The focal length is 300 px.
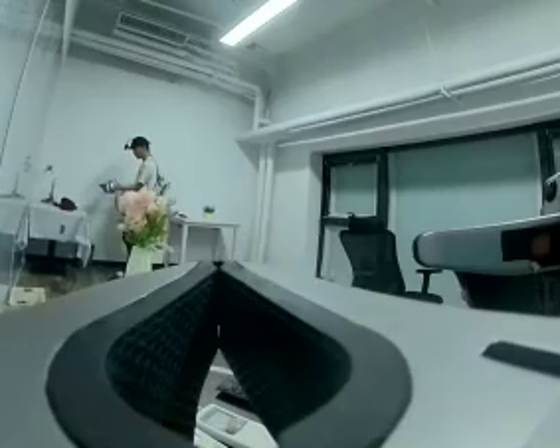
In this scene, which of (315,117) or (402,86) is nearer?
(402,86)

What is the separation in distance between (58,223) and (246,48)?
3.312m

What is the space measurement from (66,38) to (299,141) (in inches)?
124.19

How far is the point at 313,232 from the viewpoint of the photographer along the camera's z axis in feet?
13.707

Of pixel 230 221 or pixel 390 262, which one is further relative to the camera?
pixel 230 221

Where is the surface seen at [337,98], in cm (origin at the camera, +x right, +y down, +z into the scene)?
(75.2, -149.3, 347.9)

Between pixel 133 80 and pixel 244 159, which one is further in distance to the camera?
pixel 244 159

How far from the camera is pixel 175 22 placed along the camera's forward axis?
2.942 meters

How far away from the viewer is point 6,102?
0.839 m

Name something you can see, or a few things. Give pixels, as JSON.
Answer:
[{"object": "white remotes", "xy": [240, 433]}]

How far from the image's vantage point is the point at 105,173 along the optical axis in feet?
10.645

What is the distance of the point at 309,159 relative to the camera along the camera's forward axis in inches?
159.09

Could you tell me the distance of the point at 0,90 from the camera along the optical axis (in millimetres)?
712

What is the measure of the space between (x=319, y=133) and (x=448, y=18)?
2.006 meters

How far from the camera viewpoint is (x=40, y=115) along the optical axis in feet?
6.595

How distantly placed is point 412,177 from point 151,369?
3632 millimetres

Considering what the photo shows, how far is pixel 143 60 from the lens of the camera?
3068 mm

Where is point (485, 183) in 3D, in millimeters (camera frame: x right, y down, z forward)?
(2036, -276, 2802)
